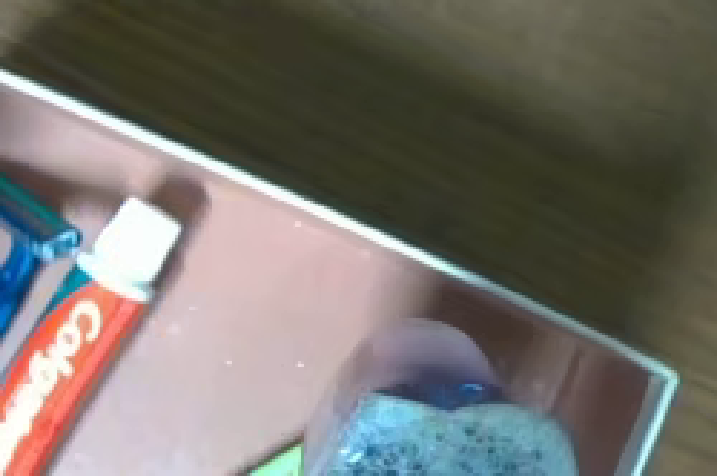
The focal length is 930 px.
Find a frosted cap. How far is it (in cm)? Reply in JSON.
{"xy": [133, 245], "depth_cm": 24.8}
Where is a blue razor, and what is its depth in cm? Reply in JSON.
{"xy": [44, 236], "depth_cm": 23.9}
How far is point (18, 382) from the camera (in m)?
0.25
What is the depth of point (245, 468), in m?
0.27
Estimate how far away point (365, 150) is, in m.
0.27
